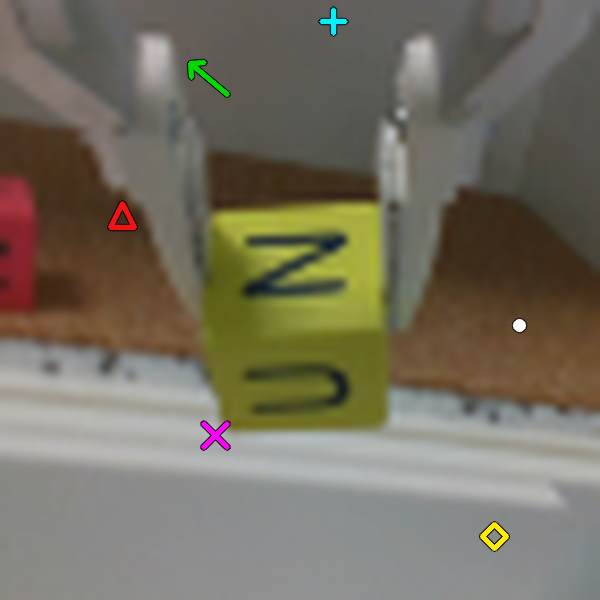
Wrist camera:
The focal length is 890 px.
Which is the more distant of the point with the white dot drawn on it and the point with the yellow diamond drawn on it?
The point with the white dot drawn on it
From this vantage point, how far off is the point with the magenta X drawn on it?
275 mm
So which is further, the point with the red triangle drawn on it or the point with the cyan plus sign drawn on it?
The point with the cyan plus sign drawn on it
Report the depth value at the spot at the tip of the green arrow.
548 mm
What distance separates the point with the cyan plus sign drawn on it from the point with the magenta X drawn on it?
348 mm
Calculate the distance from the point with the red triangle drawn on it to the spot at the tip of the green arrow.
170 mm
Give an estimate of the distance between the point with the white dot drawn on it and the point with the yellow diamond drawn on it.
118 mm
